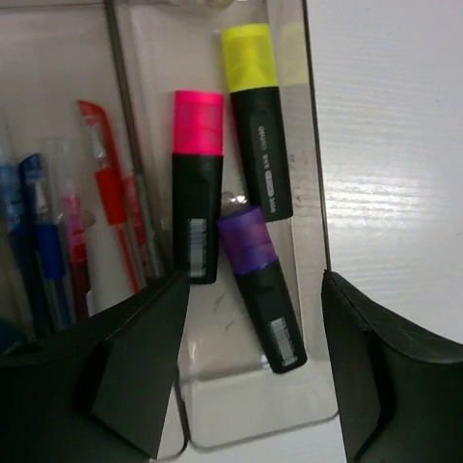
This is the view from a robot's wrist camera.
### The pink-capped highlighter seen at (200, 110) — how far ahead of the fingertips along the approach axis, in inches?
approx. 3.6 in

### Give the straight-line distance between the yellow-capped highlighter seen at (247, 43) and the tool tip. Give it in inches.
approx. 4.9 in

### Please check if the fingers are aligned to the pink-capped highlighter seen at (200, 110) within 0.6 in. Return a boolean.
false

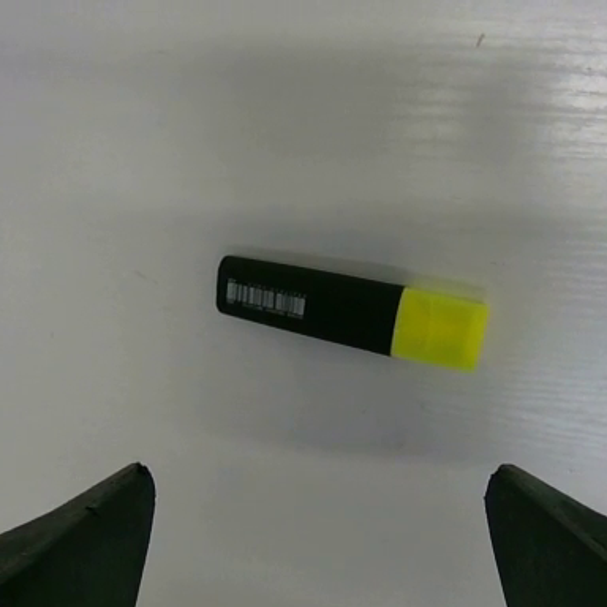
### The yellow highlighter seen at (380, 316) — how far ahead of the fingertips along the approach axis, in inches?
approx. 3.5 in

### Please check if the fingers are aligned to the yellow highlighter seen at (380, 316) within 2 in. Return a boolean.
true

